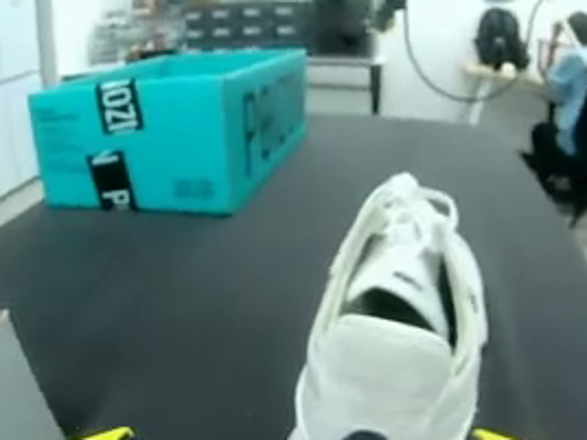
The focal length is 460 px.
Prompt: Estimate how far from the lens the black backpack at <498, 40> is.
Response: 96.7 inches

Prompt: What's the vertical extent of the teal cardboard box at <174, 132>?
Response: 6.1 inches

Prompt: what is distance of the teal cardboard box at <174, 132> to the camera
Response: 18.8 inches

